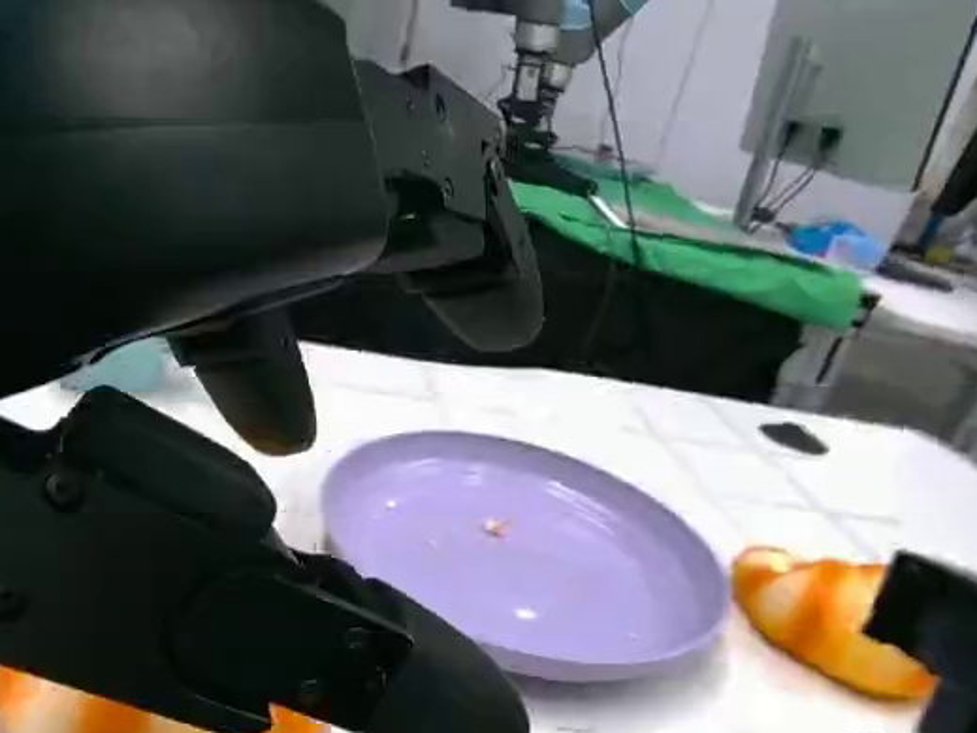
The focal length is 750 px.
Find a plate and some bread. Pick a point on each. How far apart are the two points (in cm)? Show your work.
Plate: pixel (576, 579), depth ≈ 37.0 cm
Bread: pixel (812, 607), depth ≈ 33.6 cm
Gap in the image plane ≈ 10.1 cm
Depth gap = 37.0 − 33.6 = 3.4 cm
Straight-line distance = √(gap in the image plane² + depth gap²) = √(10.1² + 3.4²) = 10.7 cm
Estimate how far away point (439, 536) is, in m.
0.382
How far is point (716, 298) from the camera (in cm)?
93.7
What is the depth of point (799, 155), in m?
1.407
